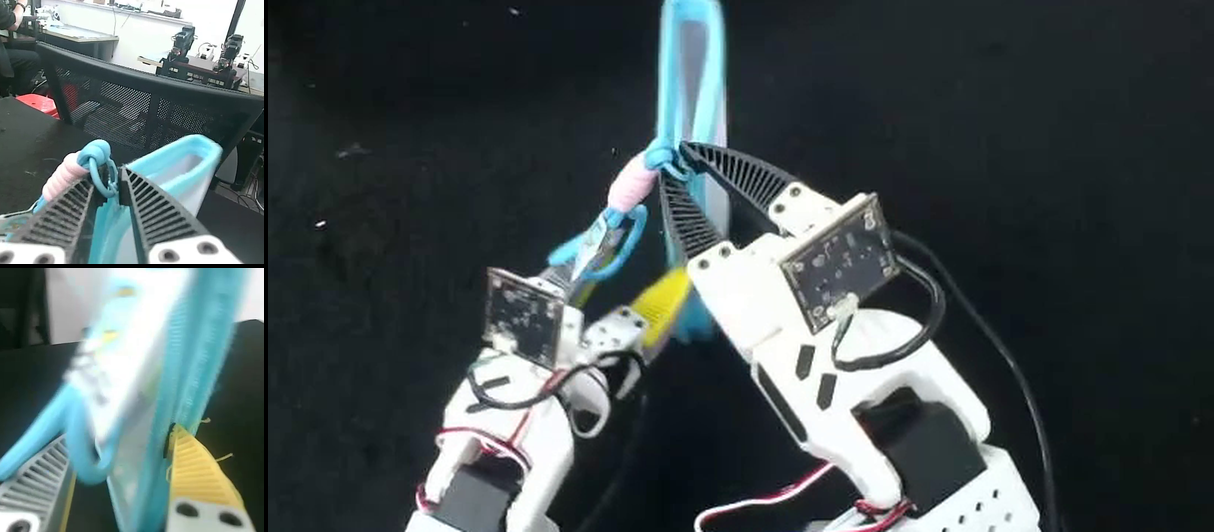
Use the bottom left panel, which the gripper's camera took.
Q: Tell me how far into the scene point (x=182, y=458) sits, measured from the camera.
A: 0.105 m
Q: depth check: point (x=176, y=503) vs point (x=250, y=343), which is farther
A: Point (x=250, y=343)
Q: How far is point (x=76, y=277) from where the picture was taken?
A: 1.431 m
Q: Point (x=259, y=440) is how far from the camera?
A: 0.352 m
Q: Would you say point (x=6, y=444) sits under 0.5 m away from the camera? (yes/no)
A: Yes
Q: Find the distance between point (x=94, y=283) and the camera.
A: 1.450 m
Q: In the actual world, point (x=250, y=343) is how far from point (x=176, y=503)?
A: 0.687 m
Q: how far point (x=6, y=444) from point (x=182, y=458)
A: 0.258 m
